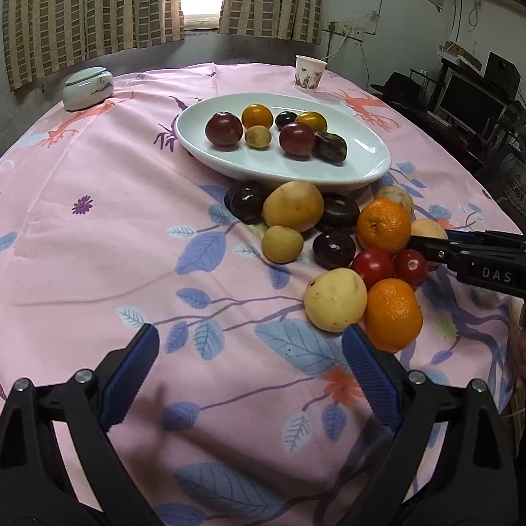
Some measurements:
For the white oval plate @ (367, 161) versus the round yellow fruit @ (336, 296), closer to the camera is the round yellow fruit.
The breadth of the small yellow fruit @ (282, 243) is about 3 centimetres.
